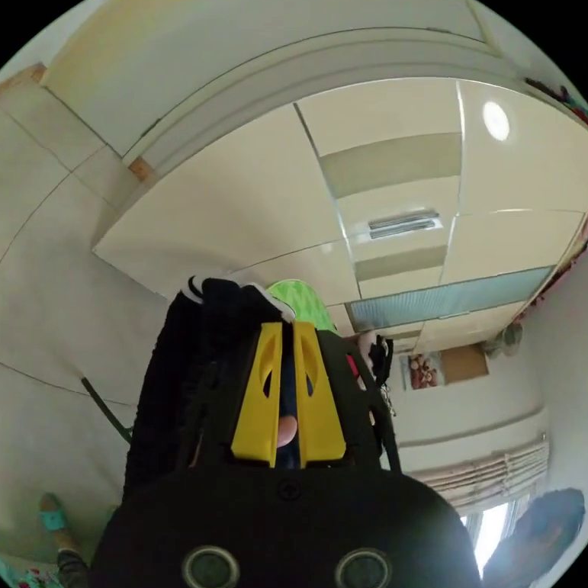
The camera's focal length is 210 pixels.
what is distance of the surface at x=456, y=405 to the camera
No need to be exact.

Approximately 222 centimeters.

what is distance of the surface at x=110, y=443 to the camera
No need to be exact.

Approximately 67 centimeters.

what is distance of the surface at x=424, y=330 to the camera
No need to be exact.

Approximately 186 centimeters.

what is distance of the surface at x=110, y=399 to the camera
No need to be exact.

Approximately 77 centimeters.

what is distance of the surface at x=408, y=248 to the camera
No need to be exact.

Approximately 95 centimeters.

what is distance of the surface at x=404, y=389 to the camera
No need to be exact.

Approximately 265 centimeters.

